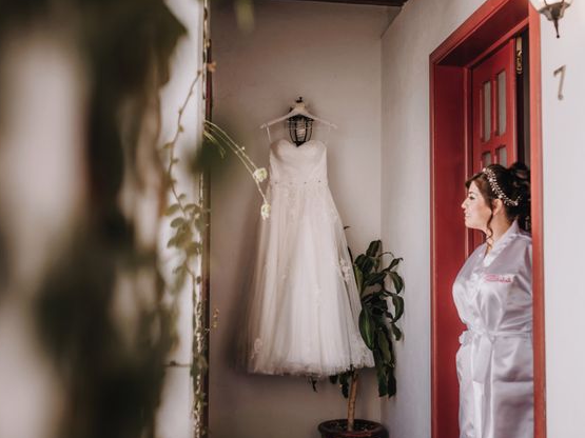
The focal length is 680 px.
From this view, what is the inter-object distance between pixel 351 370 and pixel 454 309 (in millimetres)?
908

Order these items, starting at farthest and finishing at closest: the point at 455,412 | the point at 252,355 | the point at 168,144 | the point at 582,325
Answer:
the point at 252,355
the point at 455,412
the point at 582,325
the point at 168,144

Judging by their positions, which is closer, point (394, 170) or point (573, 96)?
point (573, 96)

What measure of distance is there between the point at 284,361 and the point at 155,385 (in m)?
3.64

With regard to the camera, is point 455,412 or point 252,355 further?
point 252,355

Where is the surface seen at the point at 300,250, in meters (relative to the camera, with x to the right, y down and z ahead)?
(0.05, 0.18, 3.93)

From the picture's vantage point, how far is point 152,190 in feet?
0.77

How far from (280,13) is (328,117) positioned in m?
0.74

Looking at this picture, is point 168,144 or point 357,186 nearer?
point 168,144

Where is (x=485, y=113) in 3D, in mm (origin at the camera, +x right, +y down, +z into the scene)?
(917, -504, 3208)

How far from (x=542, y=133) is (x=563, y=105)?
0.15 meters

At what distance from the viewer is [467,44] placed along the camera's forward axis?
2.95 meters

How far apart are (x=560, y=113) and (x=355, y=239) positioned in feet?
7.89

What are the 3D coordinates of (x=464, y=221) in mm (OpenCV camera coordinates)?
(827, 13, 3249)

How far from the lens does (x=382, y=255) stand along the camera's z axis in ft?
13.6

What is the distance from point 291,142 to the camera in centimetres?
428

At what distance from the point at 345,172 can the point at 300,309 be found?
1.03 m

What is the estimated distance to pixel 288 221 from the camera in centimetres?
404

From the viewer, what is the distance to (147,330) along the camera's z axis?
21 cm

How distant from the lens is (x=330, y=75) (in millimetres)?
4387

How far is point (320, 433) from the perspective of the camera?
4.07 m

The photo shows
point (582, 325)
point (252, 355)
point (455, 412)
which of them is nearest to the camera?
point (582, 325)

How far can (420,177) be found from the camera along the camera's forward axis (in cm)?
352
